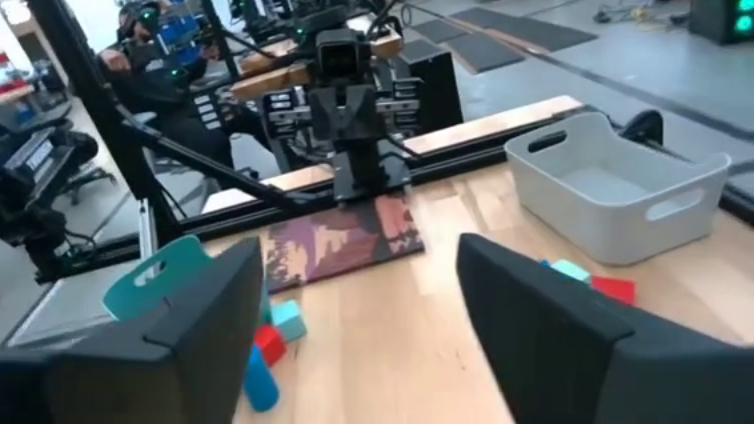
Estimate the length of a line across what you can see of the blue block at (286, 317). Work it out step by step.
Real span: about 3.9 cm
Opposite edges: (282, 304), (293, 338)
Span in the image = sqrt((293 - 282)^2 + (338 - 304)^2) = 36 px
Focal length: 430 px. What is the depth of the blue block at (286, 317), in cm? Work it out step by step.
Depth = focal length * real span / span in the image = 430 * 3.9 / 36 = 46.6 cm
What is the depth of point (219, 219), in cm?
78.1
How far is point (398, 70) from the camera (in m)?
2.57
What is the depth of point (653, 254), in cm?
42.8
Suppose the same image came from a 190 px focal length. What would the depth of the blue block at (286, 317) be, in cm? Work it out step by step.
Depth = focal length * real span / span in the image = 190 * 3.9 / 36 = 20.6 cm
